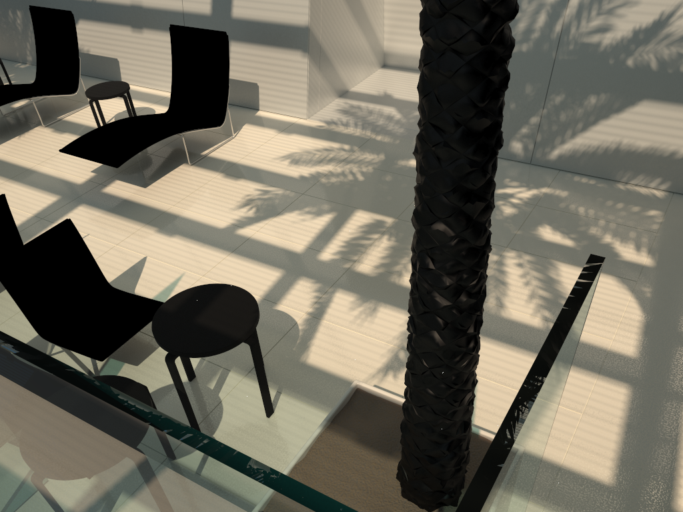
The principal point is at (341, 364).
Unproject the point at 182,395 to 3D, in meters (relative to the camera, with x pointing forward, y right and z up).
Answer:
(3.75, -1.03, -0.20)

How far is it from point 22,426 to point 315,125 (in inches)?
285

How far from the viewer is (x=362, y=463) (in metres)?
3.02

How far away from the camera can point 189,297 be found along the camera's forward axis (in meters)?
3.84

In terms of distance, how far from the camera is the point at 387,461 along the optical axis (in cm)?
303

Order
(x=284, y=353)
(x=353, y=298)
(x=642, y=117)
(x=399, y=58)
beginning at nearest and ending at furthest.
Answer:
(x=284, y=353) < (x=353, y=298) < (x=642, y=117) < (x=399, y=58)

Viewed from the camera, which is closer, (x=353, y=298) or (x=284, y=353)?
(x=284, y=353)

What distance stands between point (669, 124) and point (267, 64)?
4812 mm

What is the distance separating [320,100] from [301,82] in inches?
16.0

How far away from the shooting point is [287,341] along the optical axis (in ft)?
15.2

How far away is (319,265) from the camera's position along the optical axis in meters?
5.33

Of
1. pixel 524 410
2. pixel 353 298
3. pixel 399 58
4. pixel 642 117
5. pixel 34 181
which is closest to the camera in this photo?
pixel 524 410

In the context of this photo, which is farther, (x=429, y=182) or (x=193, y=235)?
(x=193, y=235)

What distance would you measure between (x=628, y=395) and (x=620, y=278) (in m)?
1.36

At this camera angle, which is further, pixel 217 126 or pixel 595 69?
pixel 217 126

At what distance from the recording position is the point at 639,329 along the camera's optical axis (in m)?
4.48

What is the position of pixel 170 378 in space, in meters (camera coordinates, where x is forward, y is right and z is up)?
(4.41, -1.30, -0.11)

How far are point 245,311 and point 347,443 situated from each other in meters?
1.15

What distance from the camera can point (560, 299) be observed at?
4788 millimetres

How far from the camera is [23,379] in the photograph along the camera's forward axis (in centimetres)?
78

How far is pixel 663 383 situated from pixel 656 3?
3599 mm

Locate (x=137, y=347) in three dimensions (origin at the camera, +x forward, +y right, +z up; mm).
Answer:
(4682, -1646, 133)

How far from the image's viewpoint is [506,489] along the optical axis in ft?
2.26
